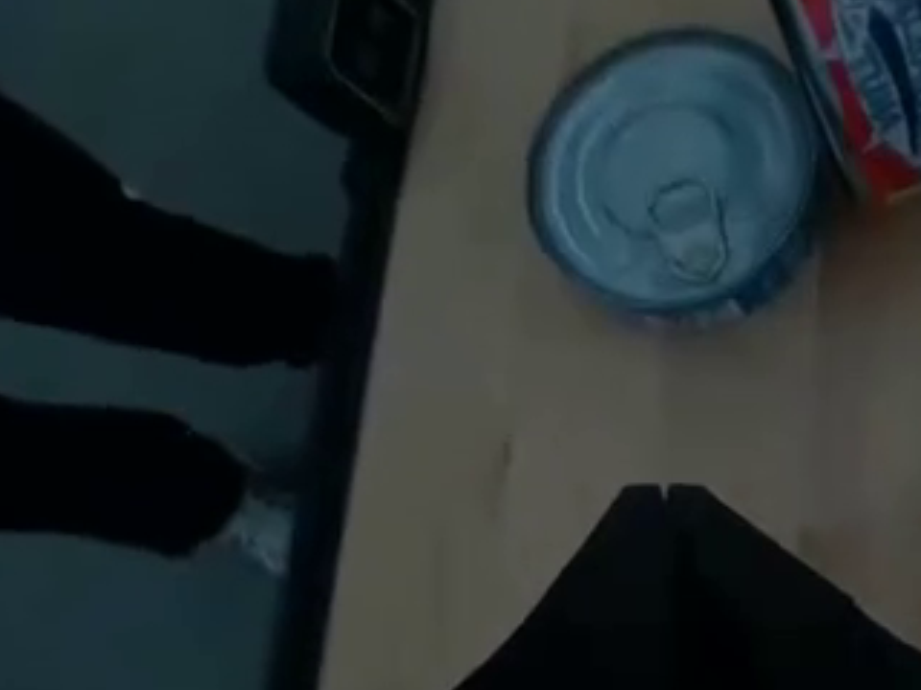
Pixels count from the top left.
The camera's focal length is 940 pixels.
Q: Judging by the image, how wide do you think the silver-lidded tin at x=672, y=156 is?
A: ~3.2 in
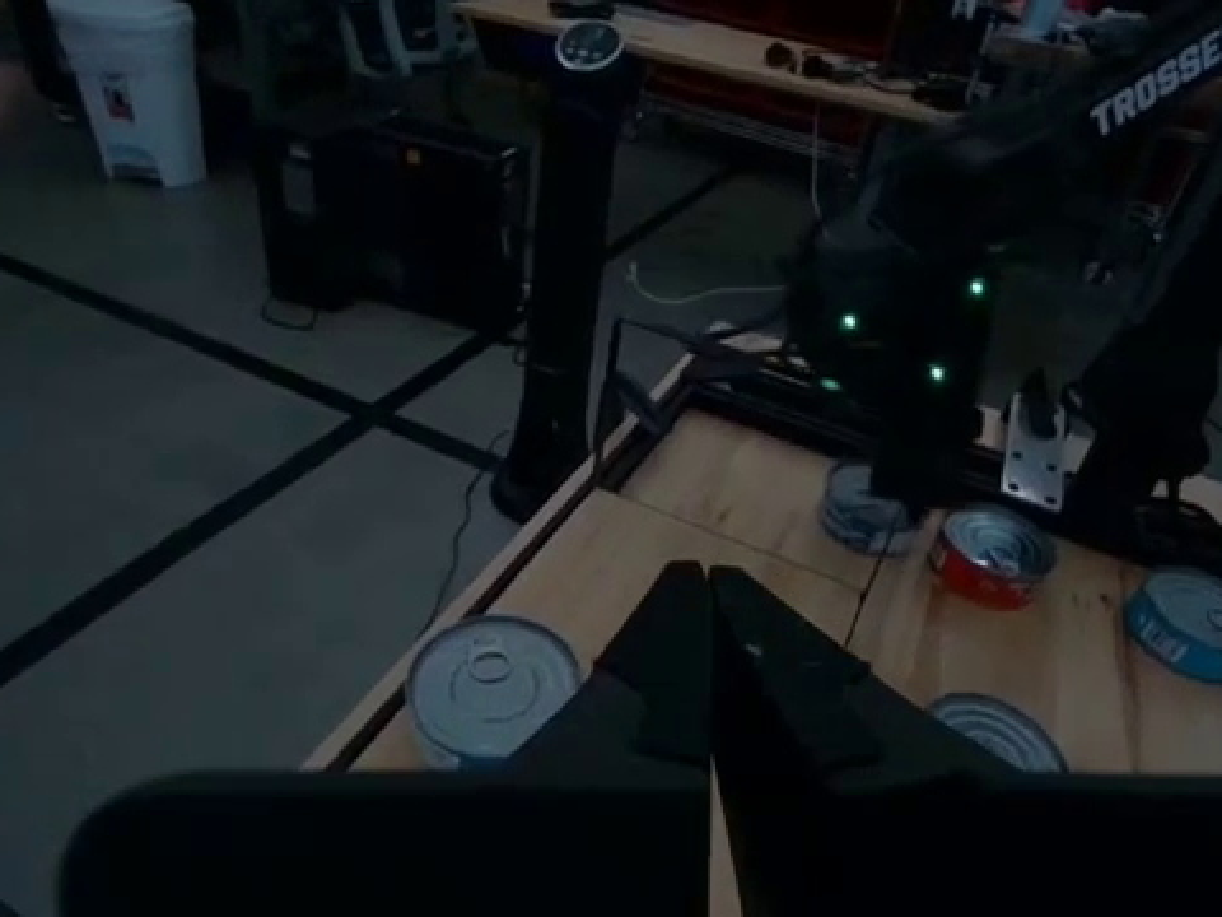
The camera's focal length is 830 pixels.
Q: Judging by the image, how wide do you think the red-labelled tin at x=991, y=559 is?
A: ~3.1 in
